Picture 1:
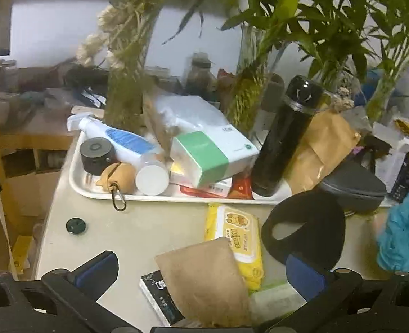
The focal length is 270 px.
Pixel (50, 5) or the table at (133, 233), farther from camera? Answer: pixel (50, 5)
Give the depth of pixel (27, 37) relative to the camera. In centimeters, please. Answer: 78.4 centimetres
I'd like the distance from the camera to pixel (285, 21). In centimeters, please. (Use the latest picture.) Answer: 43.9 centimetres
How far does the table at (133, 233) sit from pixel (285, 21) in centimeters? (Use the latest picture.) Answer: 45.9 centimetres
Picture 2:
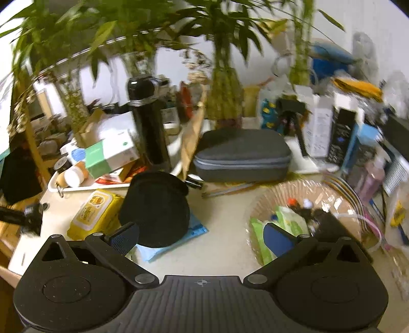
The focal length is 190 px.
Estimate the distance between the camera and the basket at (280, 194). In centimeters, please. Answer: 36.4 centimetres
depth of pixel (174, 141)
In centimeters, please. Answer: 58.0 centimetres
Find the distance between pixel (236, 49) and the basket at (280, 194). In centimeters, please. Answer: 75.7 centimetres
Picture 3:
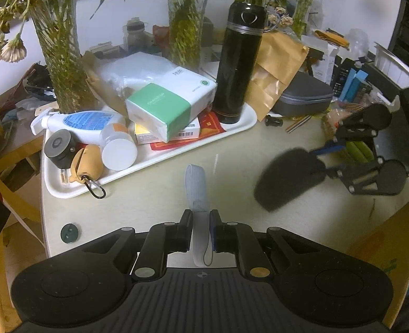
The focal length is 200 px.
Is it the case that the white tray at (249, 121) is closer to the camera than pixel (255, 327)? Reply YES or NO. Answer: NO
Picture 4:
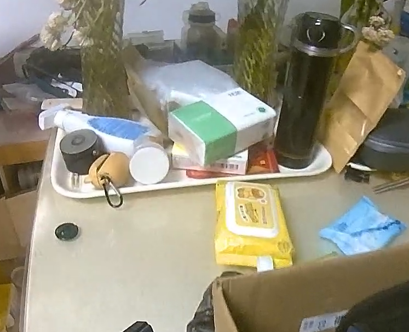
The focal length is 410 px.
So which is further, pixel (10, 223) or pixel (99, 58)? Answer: pixel (10, 223)
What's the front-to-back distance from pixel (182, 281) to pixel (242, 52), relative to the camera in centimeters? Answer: 23.2 centimetres
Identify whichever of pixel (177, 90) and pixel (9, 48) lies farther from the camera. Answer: pixel (9, 48)
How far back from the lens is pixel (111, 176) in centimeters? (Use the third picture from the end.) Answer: 44.4 centimetres
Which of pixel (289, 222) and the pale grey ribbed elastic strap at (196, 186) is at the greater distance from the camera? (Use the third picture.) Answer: pixel (289, 222)
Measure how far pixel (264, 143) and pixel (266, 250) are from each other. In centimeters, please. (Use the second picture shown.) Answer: 22.5 centimetres
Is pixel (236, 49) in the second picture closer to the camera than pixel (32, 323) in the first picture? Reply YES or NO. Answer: NO
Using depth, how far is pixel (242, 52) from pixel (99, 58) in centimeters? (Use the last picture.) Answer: 23.4 centimetres
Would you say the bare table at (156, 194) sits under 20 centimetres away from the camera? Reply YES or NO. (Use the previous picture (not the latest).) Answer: NO
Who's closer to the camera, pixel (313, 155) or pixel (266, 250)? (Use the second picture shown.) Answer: pixel (266, 250)
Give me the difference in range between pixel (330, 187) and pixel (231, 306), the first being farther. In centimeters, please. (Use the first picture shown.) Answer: 23.3 centimetres
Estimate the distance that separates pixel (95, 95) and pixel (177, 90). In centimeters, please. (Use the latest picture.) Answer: 13.6 centimetres
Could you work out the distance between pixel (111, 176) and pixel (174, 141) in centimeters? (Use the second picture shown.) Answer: 22.5 centimetres
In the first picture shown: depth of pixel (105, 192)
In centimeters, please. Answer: 41.1 centimetres
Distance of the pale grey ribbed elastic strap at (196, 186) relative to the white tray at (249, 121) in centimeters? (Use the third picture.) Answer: 26.2 centimetres
